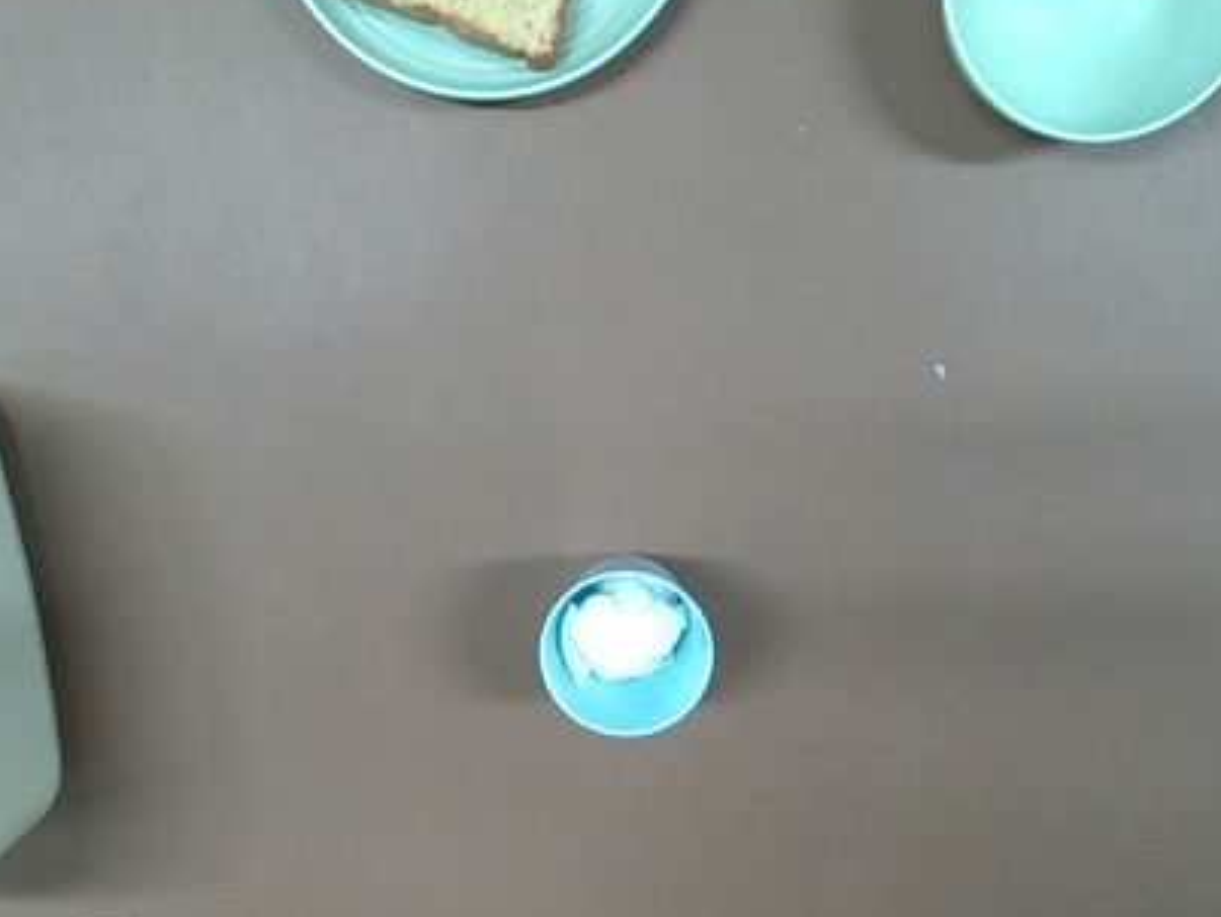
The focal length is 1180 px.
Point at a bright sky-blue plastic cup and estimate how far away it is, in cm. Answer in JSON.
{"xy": [621, 709], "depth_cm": 54.8}
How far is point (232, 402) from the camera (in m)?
0.589
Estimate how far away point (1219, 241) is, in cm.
55.3
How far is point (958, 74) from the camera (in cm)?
54.2
